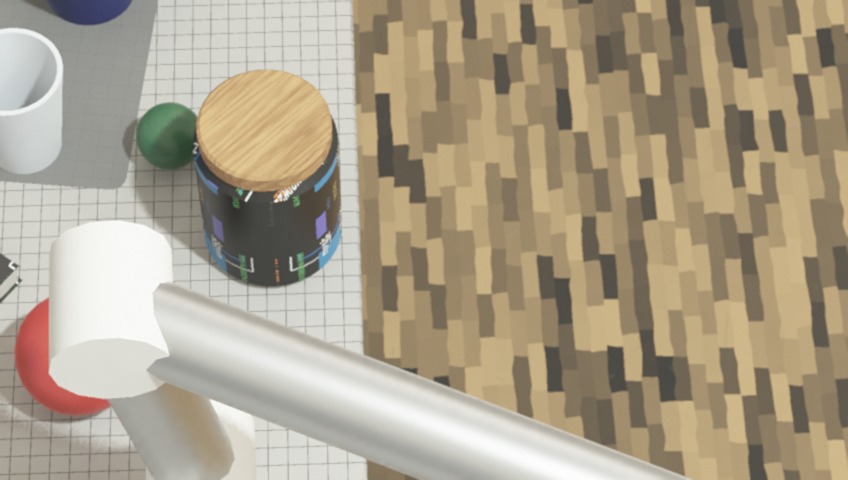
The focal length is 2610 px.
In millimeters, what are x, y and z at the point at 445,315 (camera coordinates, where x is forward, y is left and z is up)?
(2556, -21, -74)

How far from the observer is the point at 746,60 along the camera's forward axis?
2.72 m

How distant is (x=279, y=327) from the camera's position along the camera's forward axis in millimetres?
1267

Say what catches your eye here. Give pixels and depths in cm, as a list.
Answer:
- jar (268,177): 151.1 cm

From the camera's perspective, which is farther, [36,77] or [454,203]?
[454,203]

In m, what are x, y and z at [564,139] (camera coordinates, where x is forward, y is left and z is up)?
(2.666, -0.143, 0.103)

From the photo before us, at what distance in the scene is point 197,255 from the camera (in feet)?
5.33

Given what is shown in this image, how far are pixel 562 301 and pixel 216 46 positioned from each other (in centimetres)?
91.7

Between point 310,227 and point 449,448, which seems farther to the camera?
point 310,227

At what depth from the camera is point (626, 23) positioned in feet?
9.00

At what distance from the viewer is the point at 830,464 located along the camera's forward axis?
8.109 feet

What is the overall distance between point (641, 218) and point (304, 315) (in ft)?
3.47

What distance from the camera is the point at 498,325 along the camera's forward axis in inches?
100.41

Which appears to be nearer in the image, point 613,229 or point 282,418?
point 282,418

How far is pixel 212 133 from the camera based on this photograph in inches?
60.09

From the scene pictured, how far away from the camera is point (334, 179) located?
155.6 centimetres

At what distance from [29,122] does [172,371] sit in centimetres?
38.1

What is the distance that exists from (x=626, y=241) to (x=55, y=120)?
1072 mm
